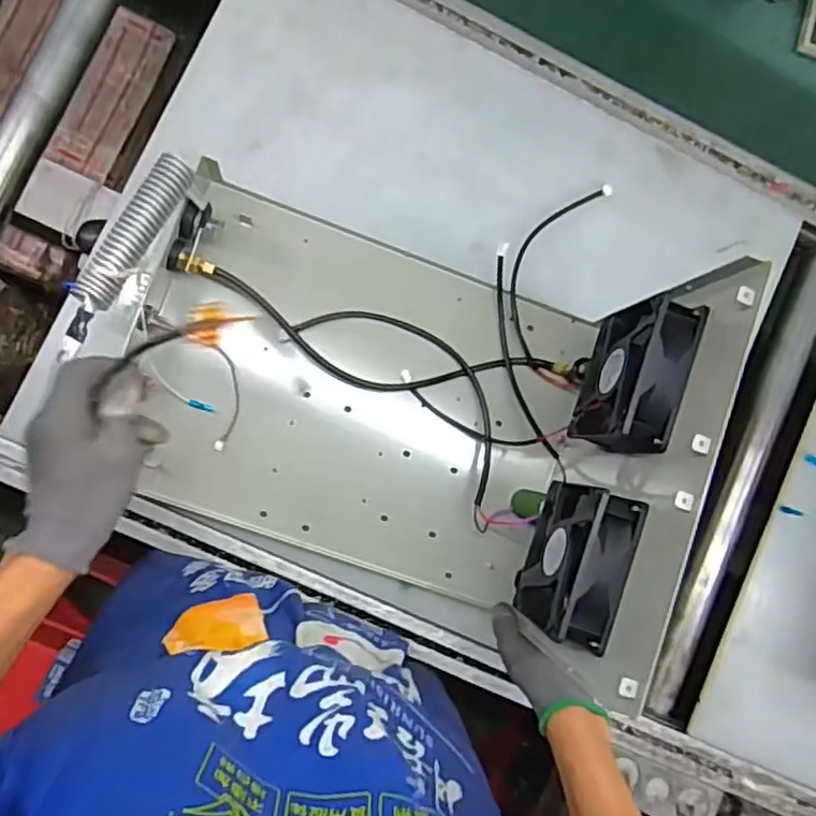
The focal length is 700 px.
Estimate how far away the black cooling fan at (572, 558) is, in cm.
57.5
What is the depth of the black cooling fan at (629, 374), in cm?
58.8
